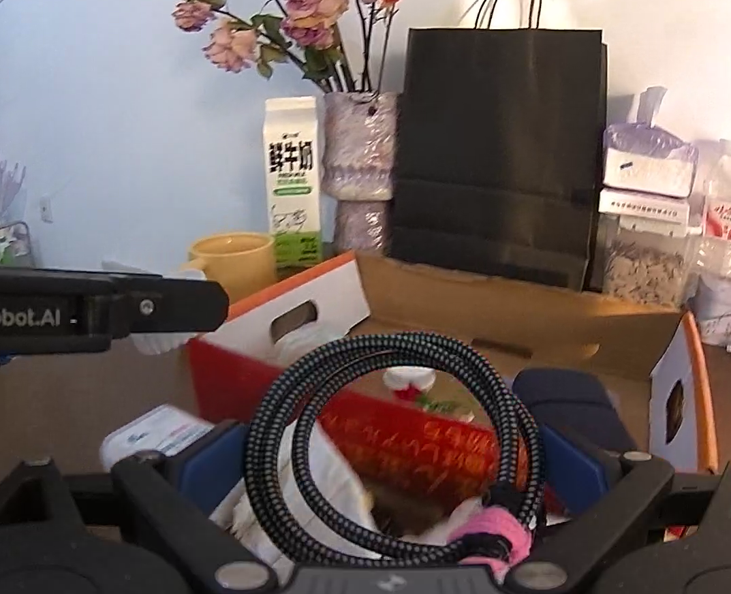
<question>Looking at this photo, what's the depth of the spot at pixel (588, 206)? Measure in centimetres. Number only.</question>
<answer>52.3</answer>
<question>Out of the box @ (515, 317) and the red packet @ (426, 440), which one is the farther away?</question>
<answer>box</answer>
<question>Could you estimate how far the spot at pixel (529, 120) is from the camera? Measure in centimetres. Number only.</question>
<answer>54.0</answer>
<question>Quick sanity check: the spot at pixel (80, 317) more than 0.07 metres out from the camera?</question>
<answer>Yes.</answer>
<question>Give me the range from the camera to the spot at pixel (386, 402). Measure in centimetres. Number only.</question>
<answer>25.6</answer>
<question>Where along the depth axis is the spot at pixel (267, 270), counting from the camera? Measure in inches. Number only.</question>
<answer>20.9</answer>
